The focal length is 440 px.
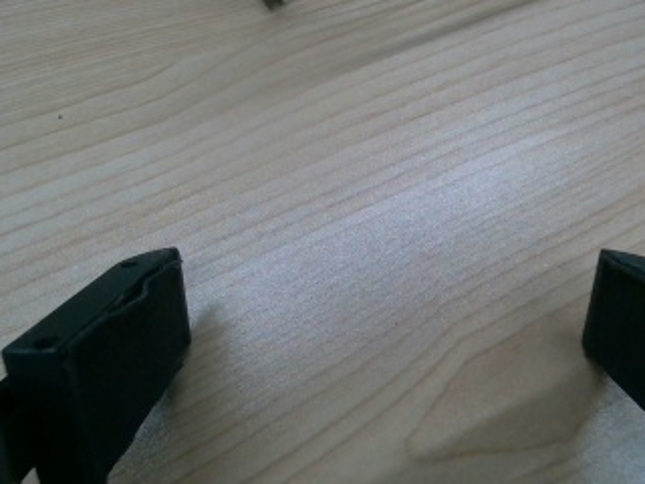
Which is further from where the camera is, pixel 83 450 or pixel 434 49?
pixel 434 49

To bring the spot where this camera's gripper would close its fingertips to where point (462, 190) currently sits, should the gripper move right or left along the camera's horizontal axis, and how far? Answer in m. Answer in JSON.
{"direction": "right", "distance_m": 0.023}

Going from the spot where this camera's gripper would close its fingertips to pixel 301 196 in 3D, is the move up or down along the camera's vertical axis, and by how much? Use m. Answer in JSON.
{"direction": "up", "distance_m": 0.020}

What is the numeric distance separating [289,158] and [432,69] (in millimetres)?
56

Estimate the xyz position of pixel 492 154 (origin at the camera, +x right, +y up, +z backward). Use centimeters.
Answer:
(4.8, 2.5, -12.1)

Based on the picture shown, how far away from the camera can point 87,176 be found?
0.404 feet

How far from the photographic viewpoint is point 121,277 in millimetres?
76

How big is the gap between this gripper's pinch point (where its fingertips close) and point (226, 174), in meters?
0.049

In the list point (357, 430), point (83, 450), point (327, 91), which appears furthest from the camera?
point (327, 91)

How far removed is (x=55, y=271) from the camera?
11.1 cm

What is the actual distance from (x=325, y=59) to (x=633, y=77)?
0.320ft

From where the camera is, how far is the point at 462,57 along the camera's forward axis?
5.47 inches

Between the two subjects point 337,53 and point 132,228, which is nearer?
point 132,228

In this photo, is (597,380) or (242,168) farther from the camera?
(242,168)

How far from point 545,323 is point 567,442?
0.025m

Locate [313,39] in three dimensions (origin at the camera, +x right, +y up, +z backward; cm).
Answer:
(-0.3, 6.7, -14.5)

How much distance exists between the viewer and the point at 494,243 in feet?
0.357

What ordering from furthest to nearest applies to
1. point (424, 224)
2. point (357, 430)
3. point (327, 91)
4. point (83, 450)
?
point (327, 91), point (424, 224), point (357, 430), point (83, 450)

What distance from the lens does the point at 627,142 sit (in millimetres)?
121

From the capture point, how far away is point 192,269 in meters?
0.109

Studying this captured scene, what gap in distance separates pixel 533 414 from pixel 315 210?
69 mm

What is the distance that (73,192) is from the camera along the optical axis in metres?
0.121

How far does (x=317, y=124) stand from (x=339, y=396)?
0.250 feet

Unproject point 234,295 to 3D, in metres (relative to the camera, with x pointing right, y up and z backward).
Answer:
(-0.021, -0.013, -0.106)

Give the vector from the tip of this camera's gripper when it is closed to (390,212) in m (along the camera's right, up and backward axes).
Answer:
(0.003, 0.015, -0.001)

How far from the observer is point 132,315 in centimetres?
7.1

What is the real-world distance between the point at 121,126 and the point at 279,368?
0.086 meters
